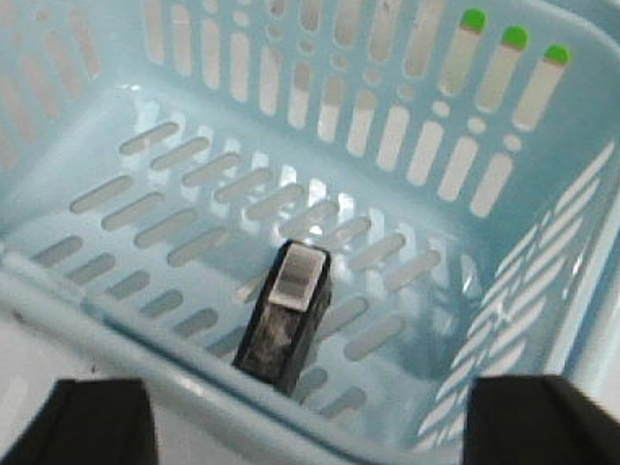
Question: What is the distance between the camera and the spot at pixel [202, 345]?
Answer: Estimated at 41.7 cm.

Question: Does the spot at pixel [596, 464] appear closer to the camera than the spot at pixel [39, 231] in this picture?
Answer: yep

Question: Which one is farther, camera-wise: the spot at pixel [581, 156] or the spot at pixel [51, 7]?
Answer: I'd go with the spot at pixel [51, 7].

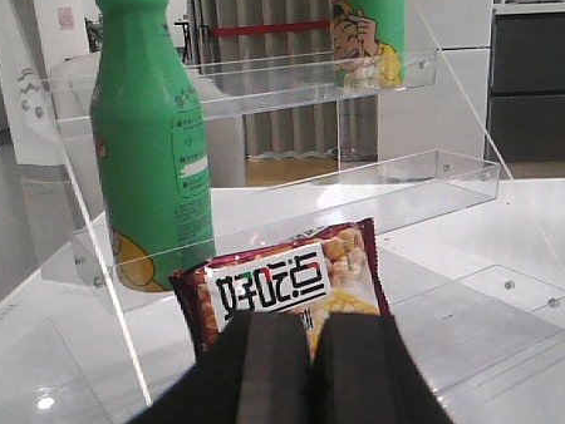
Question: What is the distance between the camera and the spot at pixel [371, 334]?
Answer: Estimated at 10.6 cm.

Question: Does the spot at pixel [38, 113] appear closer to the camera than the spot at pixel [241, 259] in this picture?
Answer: nope

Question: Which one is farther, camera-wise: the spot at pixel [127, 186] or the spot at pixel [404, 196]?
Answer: I'd go with the spot at pixel [404, 196].

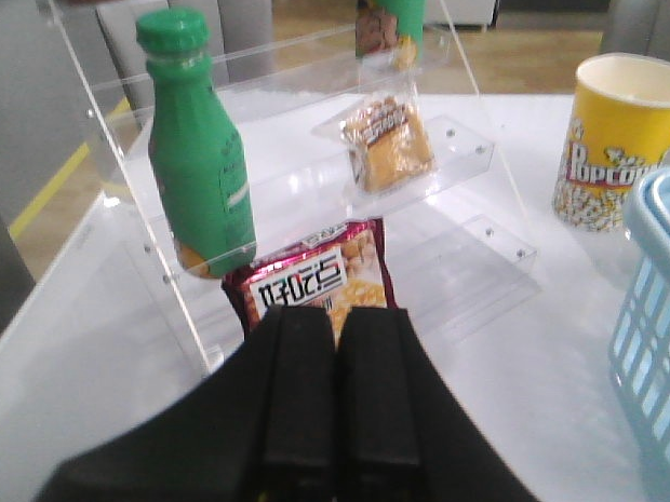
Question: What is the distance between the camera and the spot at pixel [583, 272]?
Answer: Estimated at 57.1 cm.

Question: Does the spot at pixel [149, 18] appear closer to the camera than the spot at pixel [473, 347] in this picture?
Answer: yep

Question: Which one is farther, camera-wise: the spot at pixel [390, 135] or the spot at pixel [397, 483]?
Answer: I'd go with the spot at pixel [390, 135].

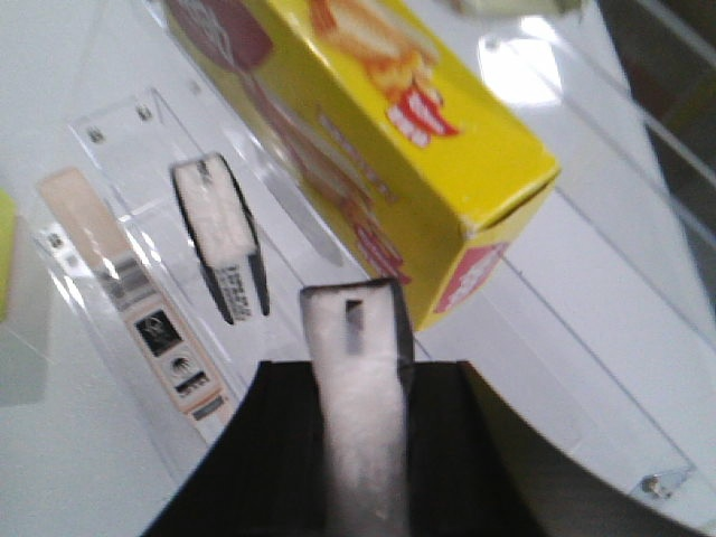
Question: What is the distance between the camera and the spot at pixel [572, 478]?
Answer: Estimated at 7.7 cm.

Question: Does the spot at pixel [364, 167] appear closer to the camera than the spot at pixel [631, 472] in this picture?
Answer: yep

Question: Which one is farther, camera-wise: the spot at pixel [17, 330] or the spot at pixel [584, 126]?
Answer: I'd go with the spot at pixel [584, 126].

